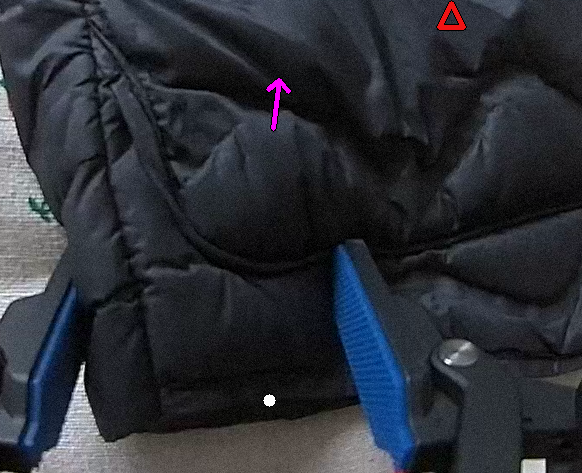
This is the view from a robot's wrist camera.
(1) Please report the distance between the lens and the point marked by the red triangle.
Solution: Looks like 5.7 inches.
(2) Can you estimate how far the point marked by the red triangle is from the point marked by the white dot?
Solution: Somewhere around 4.6 inches.
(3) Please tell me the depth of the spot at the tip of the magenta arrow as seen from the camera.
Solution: 4.9 inches from the camera.
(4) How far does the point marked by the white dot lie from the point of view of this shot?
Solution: Estimated at 4.7 inches.
